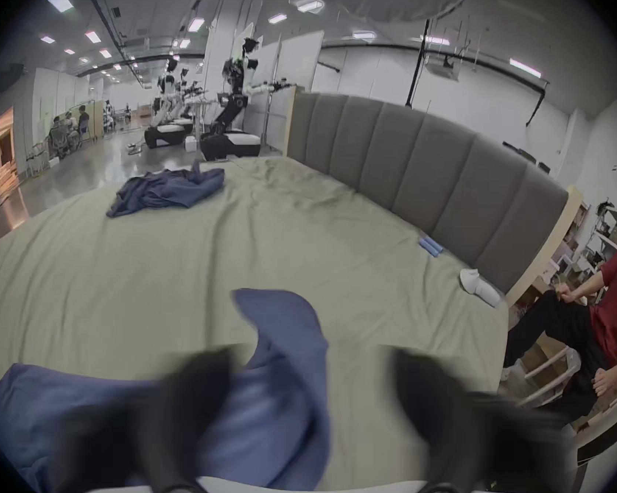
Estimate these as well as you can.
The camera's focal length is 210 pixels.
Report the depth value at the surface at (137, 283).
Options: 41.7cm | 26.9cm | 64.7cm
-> 26.9cm
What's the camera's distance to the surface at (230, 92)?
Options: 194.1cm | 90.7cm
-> 194.1cm
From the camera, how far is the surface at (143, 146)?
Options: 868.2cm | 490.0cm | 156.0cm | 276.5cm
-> 276.5cm
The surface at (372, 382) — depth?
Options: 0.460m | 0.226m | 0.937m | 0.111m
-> 0.226m
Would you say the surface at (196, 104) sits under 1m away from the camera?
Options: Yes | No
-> No
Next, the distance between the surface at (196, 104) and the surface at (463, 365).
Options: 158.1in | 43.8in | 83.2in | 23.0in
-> 158.1in
